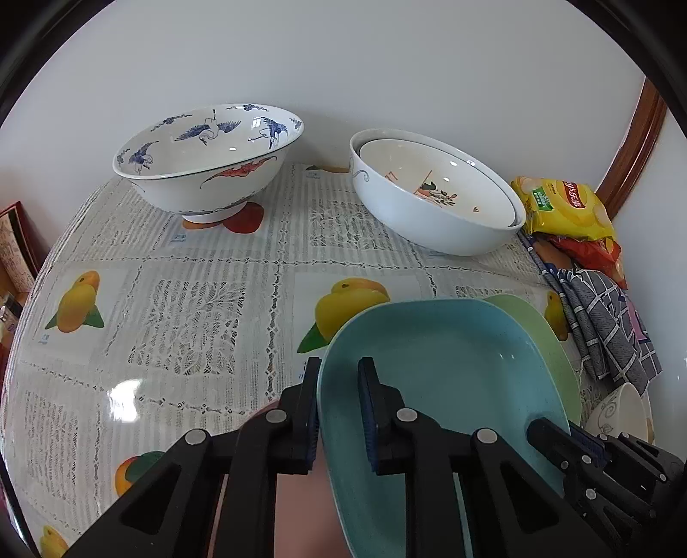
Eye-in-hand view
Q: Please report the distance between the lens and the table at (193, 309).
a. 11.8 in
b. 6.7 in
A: b
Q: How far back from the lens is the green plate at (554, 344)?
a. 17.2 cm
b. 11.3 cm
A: a
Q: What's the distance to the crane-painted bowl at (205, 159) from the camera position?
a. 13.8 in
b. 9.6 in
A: b
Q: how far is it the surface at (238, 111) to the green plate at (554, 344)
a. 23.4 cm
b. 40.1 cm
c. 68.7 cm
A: b
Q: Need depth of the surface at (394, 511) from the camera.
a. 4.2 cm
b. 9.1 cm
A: b
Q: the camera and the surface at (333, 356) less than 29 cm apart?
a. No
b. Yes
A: b
